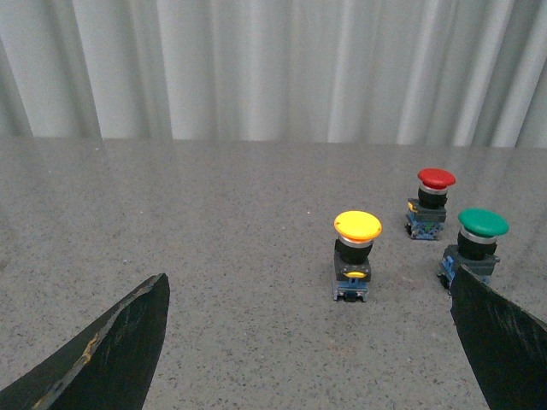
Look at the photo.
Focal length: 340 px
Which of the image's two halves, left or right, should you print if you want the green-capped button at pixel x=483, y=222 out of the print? left
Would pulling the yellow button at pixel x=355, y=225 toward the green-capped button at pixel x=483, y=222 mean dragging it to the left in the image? no
